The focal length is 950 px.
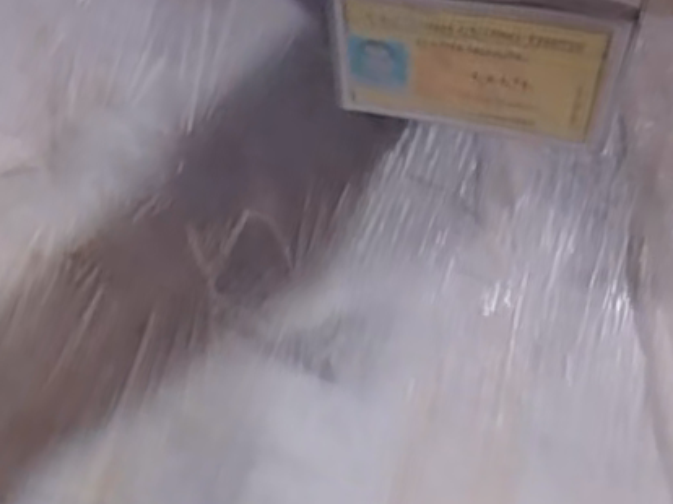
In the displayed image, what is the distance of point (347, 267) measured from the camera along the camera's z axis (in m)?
0.528

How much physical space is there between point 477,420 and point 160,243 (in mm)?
198

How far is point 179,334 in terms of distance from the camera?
50.2 centimetres

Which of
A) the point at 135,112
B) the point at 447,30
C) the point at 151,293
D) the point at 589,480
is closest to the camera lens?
the point at 447,30

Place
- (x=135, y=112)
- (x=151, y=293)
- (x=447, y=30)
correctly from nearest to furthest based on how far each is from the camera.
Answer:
(x=447, y=30)
(x=151, y=293)
(x=135, y=112)

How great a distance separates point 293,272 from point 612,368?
17.9 cm

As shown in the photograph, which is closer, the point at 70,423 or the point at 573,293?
the point at 70,423

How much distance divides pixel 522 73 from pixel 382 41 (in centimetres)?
4.8

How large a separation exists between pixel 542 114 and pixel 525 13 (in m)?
0.049

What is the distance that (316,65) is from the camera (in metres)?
0.592

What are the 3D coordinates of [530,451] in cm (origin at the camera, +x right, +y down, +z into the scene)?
(9.8, 10.0, 47.5)

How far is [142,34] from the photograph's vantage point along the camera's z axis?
61.6 cm

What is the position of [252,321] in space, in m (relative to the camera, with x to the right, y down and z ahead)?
(-0.045, 0.037, 0.508)

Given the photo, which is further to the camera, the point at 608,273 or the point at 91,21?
the point at 91,21

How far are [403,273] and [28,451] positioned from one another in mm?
214

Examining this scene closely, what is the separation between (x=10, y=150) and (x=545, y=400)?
1.102 ft

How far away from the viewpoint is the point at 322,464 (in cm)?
47.1

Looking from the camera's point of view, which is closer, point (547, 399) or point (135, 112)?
point (547, 399)

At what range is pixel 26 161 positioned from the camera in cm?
55.5

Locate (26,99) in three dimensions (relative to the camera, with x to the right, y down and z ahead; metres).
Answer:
(-0.187, -0.092, 0.580)

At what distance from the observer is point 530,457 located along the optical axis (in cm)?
47.2

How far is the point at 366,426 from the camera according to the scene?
48.1cm

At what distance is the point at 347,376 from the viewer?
495 millimetres
